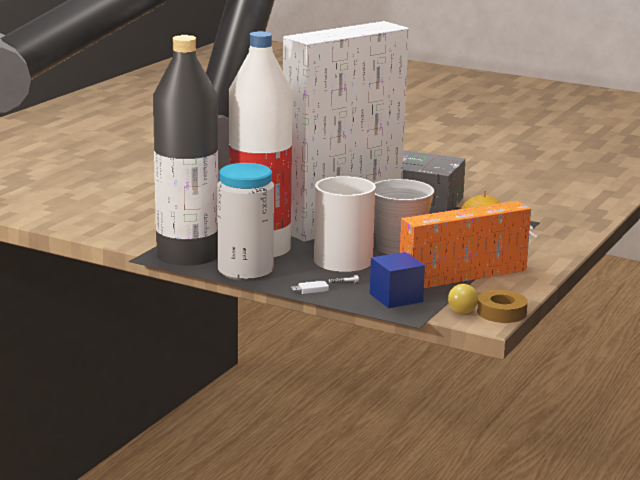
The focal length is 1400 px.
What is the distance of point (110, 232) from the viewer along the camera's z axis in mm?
2060

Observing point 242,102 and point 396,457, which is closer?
point 242,102

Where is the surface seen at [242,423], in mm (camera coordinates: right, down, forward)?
(-185, 437, 3325)

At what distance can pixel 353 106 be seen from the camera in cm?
201.7

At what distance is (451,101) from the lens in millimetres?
2788

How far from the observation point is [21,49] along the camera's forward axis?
187.9 cm

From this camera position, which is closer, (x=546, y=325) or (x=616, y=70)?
(x=546, y=325)

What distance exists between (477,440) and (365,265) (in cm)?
143.0

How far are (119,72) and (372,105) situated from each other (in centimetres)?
102.8

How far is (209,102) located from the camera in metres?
1.87

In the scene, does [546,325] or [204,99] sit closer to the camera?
[204,99]

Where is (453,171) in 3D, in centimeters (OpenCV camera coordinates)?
(20.5, -10.5, 214.7)

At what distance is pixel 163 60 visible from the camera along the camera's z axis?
10.050 feet

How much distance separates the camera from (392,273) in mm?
1799

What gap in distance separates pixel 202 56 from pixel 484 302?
1.48 metres

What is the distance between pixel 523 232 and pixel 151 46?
133.0cm

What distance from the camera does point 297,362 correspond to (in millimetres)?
3641
